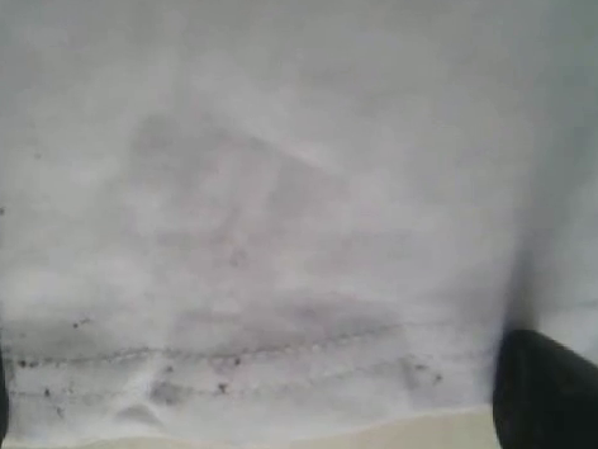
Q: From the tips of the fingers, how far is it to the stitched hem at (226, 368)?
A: 0.006 m
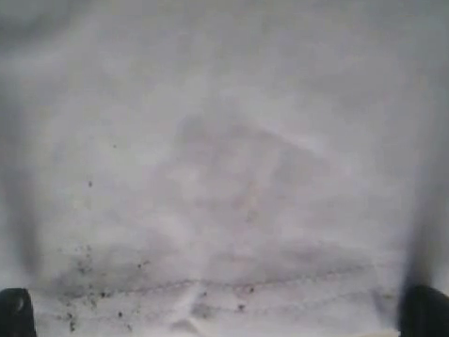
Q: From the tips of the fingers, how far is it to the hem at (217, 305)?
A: 0.009 m
